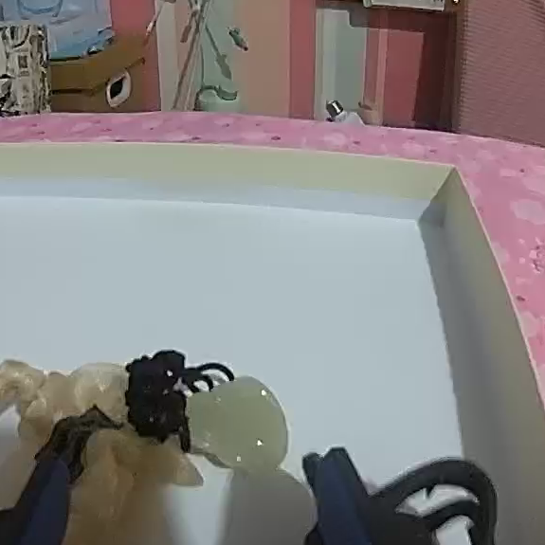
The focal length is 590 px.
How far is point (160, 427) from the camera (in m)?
0.163
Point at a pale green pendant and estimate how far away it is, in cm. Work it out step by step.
Pixel: (237, 425)
Opposite edges: (231, 381), (245, 470)
Apparent size = sqrt((245 - 231)**2 + (470 - 381)**2) = 90 px
Real size ~ 2.8 cm
Depth = focal length * real size / apparent size = 590 * 2.8 / 90 = 18.4 cm
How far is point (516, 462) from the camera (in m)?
0.149
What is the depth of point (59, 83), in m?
0.776
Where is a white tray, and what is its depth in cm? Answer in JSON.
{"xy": [342, 280], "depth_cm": 25.0}
